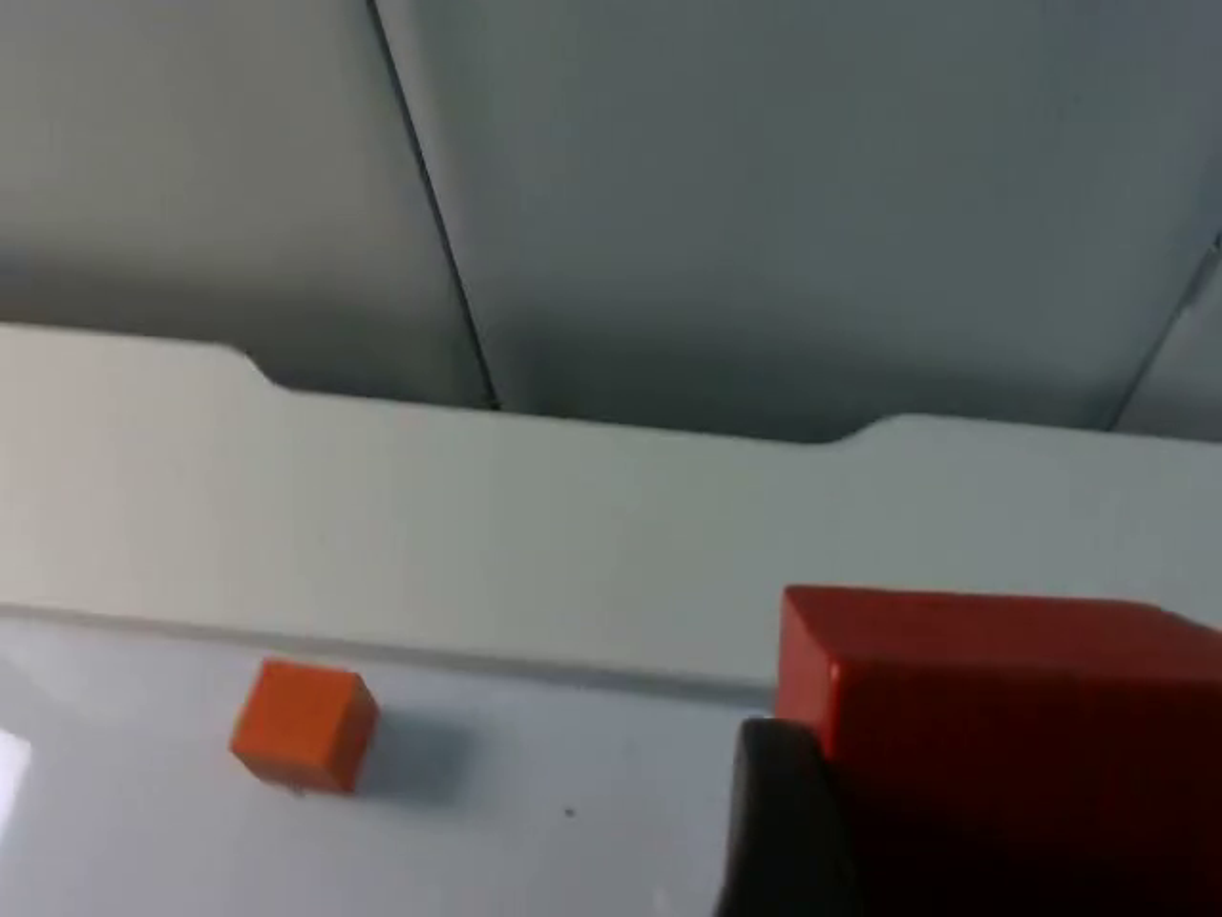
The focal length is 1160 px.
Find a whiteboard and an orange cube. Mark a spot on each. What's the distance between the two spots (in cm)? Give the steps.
Whiteboard: at (531, 797), depth ≈ 57.8 cm
Orange cube: at (302, 730), depth ≈ 55.0 cm
Offset across the image ≈ 11.3 cm
Depth offset = 57.8 − 55.0 = 2.8 cm
Straight-line distance = √(offset across the image² + depth offset²) = √(11.3² + 2.8²) = 11.6 cm
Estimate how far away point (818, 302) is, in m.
0.648
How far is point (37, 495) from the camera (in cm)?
70.0
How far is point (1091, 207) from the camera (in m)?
0.552
